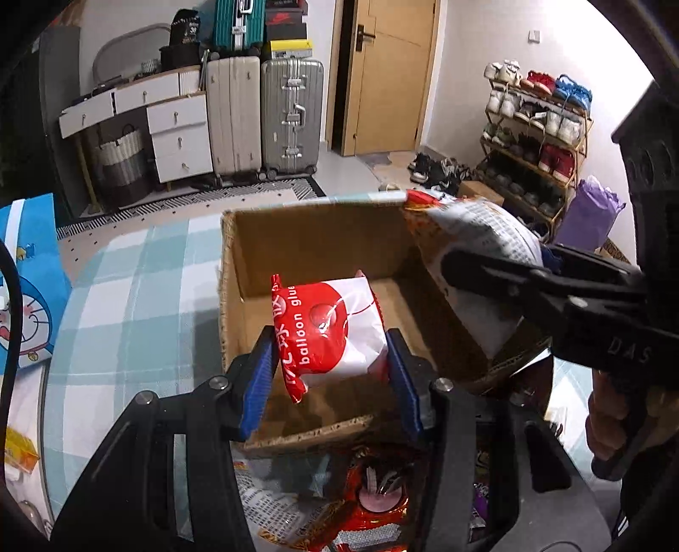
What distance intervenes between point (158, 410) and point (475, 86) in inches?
127.10

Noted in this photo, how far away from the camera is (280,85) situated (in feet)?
4.92

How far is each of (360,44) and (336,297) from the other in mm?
2881

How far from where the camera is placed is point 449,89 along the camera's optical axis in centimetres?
241.1

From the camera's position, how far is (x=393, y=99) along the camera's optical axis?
2.50 m

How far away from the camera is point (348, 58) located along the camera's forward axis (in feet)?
6.71

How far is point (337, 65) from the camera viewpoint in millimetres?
2177

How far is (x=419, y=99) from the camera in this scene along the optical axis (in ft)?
8.72

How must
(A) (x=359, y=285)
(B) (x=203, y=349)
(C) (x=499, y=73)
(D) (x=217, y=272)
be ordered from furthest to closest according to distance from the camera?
(C) (x=499, y=73)
(D) (x=217, y=272)
(B) (x=203, y=349)
(A) (x=359, y=285)

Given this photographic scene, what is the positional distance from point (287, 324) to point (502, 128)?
2437 millimetres

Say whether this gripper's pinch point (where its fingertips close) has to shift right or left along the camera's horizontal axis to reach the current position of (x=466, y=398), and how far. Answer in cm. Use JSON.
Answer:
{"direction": "right", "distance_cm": 4.0}

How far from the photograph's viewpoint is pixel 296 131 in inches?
69.48

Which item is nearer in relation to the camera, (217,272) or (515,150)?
(217,272)

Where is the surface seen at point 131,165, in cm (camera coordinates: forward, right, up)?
(141.5, -150.9, 75.5)

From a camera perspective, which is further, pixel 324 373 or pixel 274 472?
pixel 274 472

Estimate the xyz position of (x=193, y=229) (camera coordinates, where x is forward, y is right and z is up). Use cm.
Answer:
(44.2, -26.3, 7.0)

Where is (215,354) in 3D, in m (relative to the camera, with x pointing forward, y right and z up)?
(0.269, -0.136, -0.100)

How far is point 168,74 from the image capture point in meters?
1.11

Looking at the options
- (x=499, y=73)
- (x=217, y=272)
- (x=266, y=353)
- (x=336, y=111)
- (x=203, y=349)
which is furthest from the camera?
(x=336, y=111)

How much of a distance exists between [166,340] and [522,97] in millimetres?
2486

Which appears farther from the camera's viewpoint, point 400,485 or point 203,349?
point 203,349

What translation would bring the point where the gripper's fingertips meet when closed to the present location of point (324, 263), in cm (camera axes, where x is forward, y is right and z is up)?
(15.5, -1.0, 3.9)

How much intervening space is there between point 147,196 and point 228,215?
6.871 ft

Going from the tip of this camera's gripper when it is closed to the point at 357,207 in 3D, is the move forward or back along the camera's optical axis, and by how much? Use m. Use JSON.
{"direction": "forward", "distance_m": 0.125}

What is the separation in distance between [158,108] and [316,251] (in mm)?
1840

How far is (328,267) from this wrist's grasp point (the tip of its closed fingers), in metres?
0.17

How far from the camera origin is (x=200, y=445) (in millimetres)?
48
